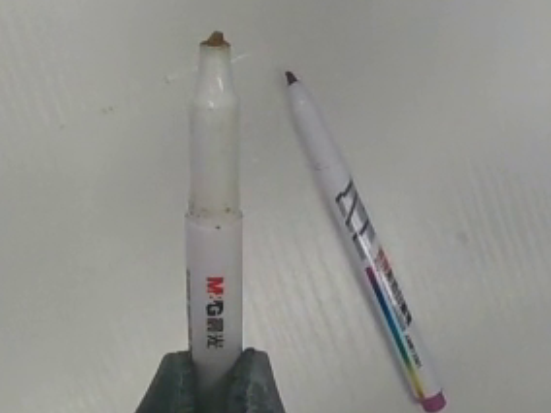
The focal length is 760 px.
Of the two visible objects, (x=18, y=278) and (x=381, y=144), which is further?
(x=381, y=144)

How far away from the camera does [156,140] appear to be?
23.8cm

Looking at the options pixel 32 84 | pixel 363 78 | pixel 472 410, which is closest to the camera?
pixel 32 84

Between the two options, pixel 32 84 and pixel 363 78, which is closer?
pixel 32 84

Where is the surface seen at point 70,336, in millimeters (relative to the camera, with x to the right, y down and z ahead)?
(-65, 41, 235)

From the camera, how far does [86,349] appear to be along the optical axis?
0.779 feet

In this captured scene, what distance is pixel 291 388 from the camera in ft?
0.859

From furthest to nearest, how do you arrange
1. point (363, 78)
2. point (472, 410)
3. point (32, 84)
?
point (472, 410) > point (363, 78) > point (32, 84)

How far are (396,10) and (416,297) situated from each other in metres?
0.101

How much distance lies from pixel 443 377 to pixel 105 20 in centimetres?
17.4

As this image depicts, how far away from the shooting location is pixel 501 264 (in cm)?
28.4

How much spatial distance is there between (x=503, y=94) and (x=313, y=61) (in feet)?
0.245

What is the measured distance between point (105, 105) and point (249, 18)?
2.12 inches

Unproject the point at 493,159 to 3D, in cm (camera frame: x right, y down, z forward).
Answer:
(8.0, -1.7, 27.8)

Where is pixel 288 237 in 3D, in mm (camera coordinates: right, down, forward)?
(4, 11, 255)

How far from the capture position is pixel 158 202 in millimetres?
240

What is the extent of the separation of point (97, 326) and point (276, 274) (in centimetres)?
6.1

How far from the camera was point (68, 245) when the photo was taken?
9.15 inches

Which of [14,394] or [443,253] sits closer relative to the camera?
[14,394]

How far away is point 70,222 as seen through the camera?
0.232 m

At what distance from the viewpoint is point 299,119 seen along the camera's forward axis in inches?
9.84

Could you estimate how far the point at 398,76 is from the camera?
0.262 meters

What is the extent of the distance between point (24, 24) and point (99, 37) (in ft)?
0.072
